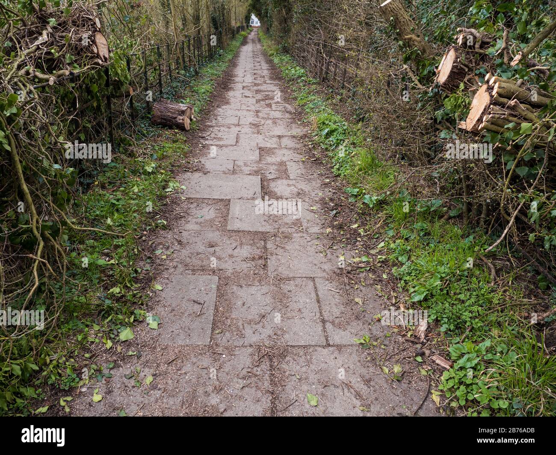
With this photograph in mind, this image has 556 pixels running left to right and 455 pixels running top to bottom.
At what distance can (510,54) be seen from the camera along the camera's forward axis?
116 inches

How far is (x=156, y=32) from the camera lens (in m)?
9.91

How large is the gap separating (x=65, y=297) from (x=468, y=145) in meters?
3.54

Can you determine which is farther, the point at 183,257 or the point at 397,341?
the point at 183,257

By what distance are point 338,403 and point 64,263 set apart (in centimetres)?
224

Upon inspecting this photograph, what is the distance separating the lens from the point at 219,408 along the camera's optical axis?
2.34 meters

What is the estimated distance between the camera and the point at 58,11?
13.3ft

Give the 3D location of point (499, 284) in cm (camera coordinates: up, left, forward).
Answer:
(-46, -180, 296)

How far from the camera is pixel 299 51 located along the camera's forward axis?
1444cm

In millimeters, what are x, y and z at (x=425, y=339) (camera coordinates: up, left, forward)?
(-886, -1169, 2900)

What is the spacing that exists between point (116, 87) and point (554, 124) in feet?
17.5

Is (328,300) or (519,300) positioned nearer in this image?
(519,300)

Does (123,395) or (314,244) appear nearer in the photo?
(123,395)

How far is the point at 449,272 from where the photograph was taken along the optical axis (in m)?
3.15

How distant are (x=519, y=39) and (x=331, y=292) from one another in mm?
2767

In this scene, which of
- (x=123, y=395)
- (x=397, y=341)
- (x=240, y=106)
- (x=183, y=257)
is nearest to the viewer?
(x=123, y=395)

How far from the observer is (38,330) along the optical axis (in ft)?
8.44

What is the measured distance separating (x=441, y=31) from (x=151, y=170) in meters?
3.99

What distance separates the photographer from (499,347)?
99.5 inches

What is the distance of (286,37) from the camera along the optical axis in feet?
60.1

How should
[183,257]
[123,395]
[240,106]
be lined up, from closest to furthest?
[123,395] < [183,257] < [240,106]

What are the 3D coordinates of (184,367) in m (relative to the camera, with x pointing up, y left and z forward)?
(-1.00, 0.66, 2.61)
